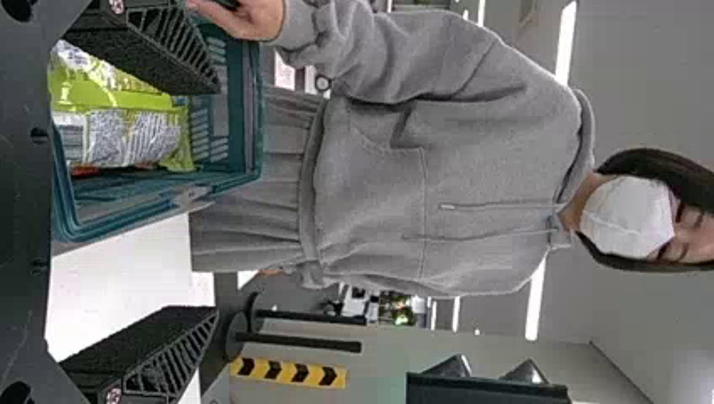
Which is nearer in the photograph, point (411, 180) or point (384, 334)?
point (411, 180)

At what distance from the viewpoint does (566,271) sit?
3.391 metres

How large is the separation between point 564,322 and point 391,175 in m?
3.506

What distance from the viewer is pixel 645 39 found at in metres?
2.515

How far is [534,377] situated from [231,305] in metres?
1.848

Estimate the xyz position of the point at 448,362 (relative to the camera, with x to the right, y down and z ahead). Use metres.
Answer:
(0.462, 0.822, 1.836)

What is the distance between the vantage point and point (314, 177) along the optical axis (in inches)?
24.68

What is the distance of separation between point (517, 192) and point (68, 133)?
591 mm

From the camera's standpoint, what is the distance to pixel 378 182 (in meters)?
0.603

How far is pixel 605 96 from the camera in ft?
9.668

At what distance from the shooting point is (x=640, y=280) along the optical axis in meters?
2.414

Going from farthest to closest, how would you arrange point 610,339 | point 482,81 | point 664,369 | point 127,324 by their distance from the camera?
point 610,339
point 664,369
point 482,81
point 127,324

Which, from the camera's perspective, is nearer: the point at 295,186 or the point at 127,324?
the point at 127,324

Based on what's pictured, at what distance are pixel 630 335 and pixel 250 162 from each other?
299.0 centimetres

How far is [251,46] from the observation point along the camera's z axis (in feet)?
1.446

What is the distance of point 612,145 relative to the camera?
281.9cm

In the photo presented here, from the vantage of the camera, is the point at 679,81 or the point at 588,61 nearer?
the point at 679,81

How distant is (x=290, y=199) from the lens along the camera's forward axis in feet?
2.149

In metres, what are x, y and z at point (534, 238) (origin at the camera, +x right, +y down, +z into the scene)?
(0.316, 0.068, 0.649)

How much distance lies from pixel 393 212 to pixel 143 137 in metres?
0.386

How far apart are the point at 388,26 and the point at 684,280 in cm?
249.2

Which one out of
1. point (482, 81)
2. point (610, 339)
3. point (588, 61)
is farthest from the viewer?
point (588, 61)

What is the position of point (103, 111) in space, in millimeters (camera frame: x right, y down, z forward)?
(-205, -72, 293)
